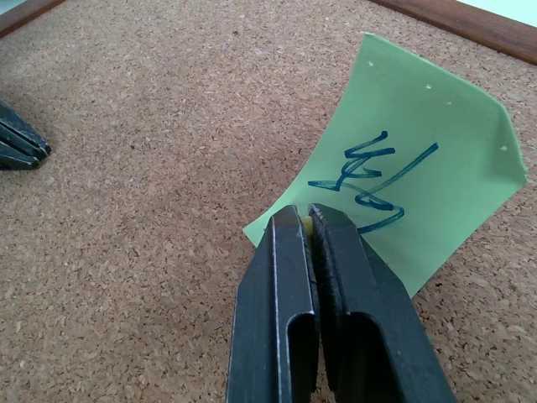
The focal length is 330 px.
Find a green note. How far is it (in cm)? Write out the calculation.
Pixel: (416, 155)
Endpoints: (321, 137), (472, 232)
Apparent size = sqrt((472 - 321)^2 + (232 - 137)^2) = 178 px
True size ≈ 5.4 cm
Depth = focal length * true size / apparent size = 330 * 5.4 / 178 = 10.0 cm
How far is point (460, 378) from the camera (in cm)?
8.4
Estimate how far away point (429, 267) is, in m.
0.10
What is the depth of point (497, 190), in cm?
8.9
